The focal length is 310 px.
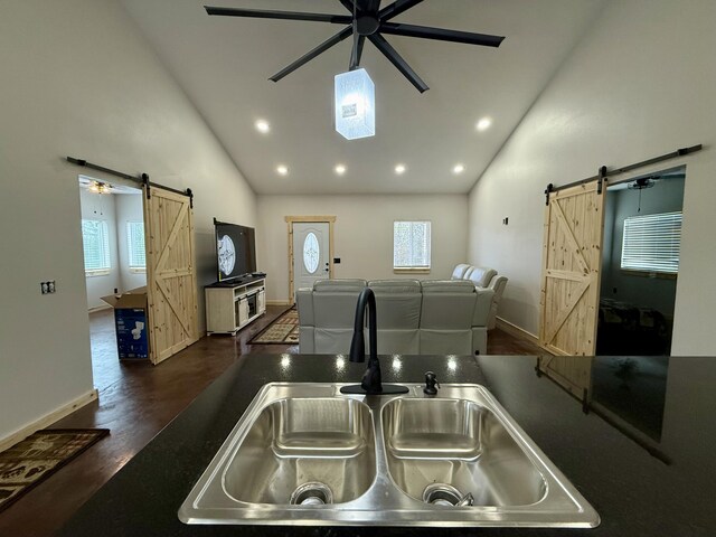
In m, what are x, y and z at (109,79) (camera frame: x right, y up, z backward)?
(-2.51, 1.90, -3.08)

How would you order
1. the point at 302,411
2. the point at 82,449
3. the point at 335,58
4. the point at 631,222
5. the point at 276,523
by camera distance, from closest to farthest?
1. the point at 276,523
2. the point at 302,411
3. the point at 82,449
4. the point at 335,58
5. the point at 631,222

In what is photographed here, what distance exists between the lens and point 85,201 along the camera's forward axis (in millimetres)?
6469

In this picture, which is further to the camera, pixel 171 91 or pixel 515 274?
pixel 515 274

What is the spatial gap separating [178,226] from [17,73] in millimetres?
2063

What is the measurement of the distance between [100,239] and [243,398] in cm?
805

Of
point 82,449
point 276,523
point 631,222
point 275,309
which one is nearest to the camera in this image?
point 276,523

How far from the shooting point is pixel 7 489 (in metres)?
1.79

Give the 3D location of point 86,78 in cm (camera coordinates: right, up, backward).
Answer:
(-250, 175, -282)

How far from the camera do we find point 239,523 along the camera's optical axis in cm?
53

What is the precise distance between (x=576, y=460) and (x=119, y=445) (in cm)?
280

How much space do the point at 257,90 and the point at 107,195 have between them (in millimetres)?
5225

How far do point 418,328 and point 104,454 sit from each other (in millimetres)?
2820

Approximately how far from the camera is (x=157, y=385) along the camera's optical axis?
3098 millimetres

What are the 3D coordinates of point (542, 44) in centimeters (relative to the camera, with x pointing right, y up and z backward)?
(217, 264, -360)

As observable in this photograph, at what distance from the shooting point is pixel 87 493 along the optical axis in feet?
5.76

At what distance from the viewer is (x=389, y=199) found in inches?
291

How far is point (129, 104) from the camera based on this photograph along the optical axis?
132 inches

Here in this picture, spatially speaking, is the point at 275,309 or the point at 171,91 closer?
the point at 171,91

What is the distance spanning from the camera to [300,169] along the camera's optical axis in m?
6.20

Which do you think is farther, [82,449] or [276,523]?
[82,449]

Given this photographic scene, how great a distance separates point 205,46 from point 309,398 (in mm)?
4417

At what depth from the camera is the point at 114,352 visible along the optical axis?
4047 mm
